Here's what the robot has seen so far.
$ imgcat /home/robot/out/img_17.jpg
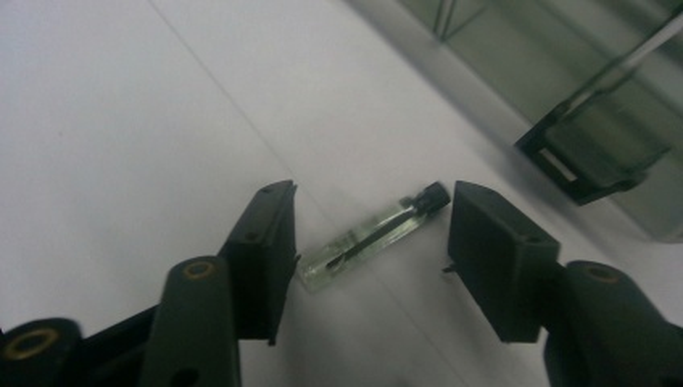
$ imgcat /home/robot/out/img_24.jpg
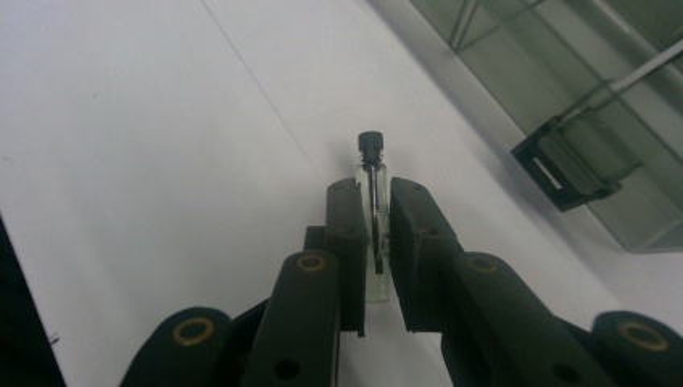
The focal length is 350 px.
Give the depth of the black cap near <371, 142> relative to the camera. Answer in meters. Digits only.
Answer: 0.097
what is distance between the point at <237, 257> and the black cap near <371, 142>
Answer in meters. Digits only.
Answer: 0.064
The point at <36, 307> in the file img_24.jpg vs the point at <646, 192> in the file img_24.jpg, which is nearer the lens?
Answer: point at <646, 192> in the file img_24.jpg
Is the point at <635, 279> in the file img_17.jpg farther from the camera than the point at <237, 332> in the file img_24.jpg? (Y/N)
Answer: Y
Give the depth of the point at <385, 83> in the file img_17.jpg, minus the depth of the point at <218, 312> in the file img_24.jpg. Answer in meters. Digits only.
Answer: 0.065
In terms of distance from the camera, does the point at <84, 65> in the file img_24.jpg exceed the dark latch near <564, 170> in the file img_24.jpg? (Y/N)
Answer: Y
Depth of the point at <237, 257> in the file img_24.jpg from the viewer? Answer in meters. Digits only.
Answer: 0.124
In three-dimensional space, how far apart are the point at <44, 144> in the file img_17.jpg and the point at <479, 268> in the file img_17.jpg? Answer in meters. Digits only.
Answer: 0.157
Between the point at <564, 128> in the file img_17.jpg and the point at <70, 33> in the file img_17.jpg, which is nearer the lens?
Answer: point at <564, 128> in the file img_17.jpg
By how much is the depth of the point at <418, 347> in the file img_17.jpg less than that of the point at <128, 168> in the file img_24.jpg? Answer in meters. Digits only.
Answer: 0.028
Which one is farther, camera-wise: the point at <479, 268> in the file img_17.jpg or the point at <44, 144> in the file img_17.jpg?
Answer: point at <44, 144> in the file img_17.jpg
